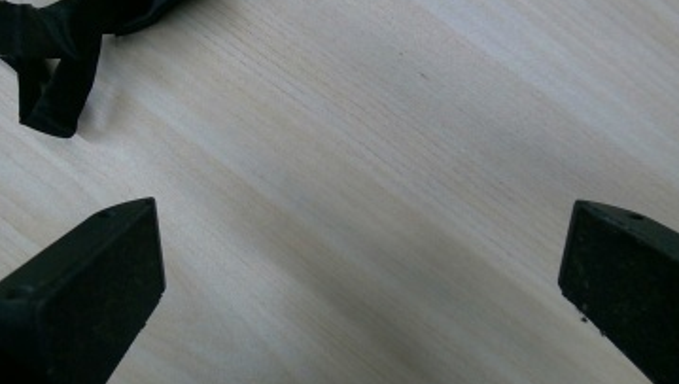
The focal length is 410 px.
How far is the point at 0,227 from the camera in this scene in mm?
140

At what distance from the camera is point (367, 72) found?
0.135 m

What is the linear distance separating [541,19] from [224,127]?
109 mm

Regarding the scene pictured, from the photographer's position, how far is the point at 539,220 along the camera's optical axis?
134mm

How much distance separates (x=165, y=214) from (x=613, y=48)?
0.156 metres

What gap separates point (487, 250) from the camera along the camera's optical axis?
13.5 centimetres

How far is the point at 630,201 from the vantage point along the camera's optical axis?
0.133 metres

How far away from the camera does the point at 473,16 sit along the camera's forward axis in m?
0.133

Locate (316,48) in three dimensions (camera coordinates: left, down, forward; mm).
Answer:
(8, -48, 135)

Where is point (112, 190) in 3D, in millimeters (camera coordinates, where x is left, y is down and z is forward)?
(78, -1, 138)

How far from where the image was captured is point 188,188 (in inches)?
5.41

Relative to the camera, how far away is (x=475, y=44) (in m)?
0.134

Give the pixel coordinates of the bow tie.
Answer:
(67, 17)

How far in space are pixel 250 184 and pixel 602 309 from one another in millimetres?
101

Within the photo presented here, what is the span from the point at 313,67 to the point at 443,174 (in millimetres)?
56
